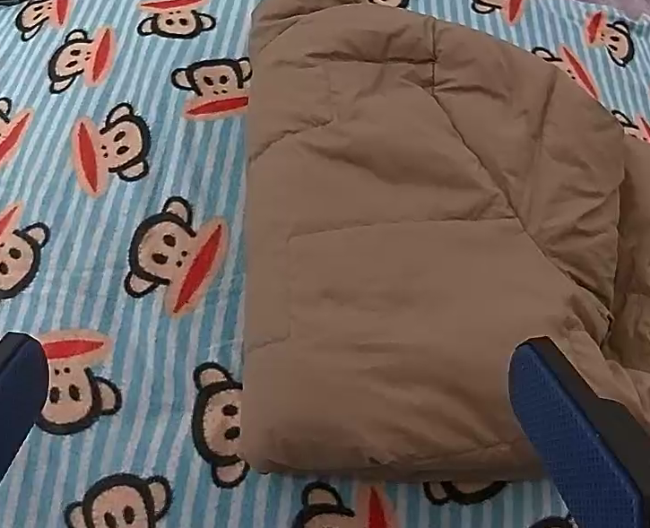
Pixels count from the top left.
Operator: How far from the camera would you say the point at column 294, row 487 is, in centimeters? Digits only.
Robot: 33.3
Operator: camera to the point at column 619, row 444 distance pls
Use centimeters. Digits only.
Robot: 8.2
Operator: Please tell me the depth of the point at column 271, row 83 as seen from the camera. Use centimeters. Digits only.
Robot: 36.0
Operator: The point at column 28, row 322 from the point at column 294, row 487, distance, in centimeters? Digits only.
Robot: 21.9
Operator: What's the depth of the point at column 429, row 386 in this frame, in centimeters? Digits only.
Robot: 26.1
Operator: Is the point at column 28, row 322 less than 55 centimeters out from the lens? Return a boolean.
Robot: True
